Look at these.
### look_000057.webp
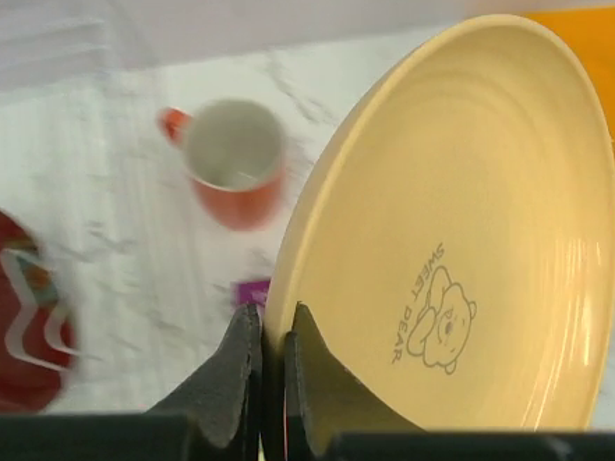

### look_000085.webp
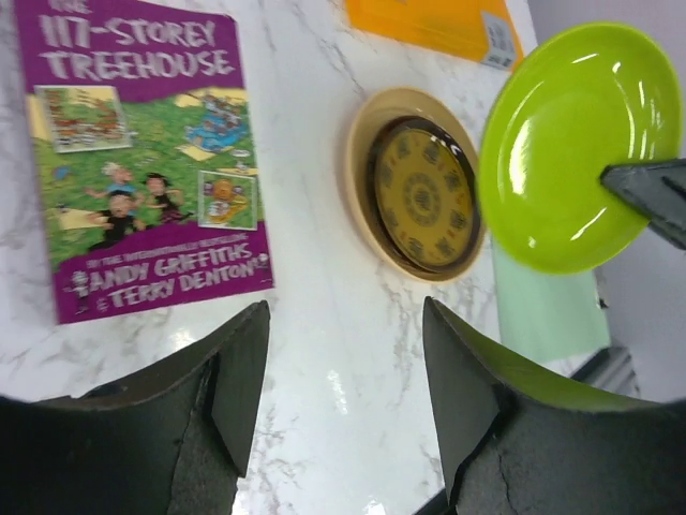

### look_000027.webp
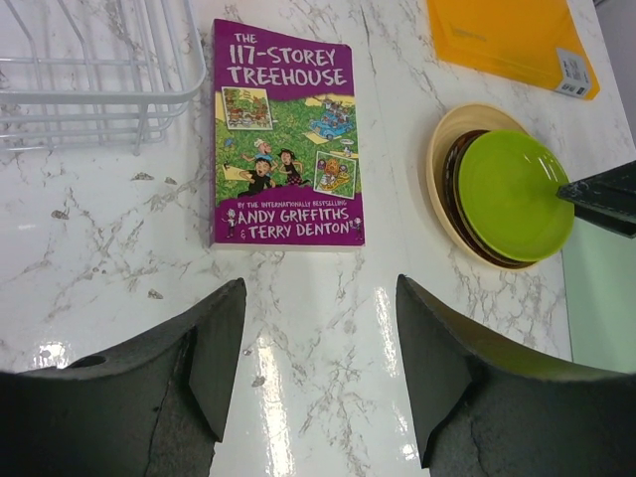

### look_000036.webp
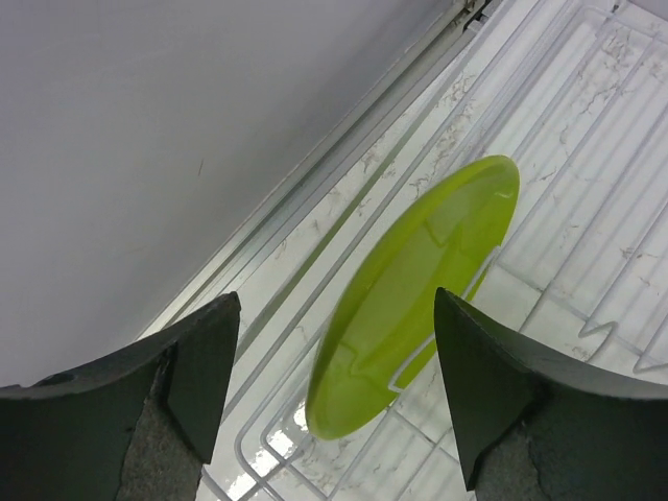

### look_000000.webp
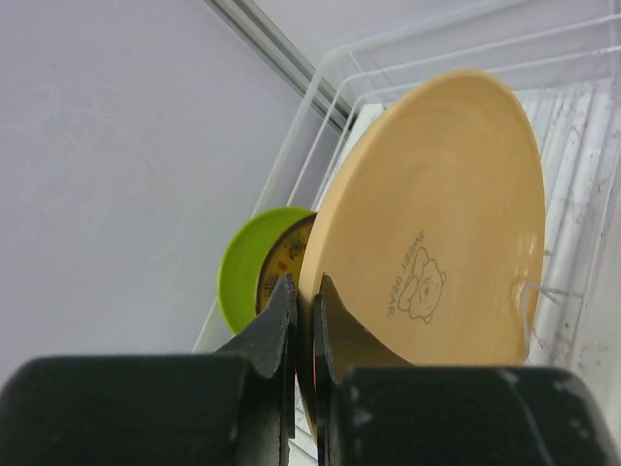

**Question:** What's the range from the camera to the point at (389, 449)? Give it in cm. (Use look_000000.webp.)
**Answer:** 2.9 cm

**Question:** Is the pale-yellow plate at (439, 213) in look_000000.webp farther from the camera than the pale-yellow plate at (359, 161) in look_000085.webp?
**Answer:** No

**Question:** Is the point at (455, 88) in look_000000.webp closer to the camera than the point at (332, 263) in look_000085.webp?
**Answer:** Yes

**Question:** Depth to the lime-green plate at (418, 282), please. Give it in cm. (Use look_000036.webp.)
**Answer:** 15.7 cm

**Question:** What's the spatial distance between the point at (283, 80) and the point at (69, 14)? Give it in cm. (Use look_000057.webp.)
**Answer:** 20.8 cm

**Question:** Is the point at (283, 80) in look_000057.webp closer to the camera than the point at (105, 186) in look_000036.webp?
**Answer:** No

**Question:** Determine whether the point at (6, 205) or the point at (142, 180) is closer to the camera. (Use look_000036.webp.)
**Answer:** The point at (6, 205)

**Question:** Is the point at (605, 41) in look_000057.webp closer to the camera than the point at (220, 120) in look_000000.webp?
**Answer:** No

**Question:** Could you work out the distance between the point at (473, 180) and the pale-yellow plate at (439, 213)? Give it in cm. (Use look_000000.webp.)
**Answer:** 2.8 cm

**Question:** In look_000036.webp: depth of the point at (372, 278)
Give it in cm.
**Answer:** 12.9 cm

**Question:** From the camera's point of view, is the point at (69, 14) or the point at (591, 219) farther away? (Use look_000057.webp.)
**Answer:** The point at (69, 14)

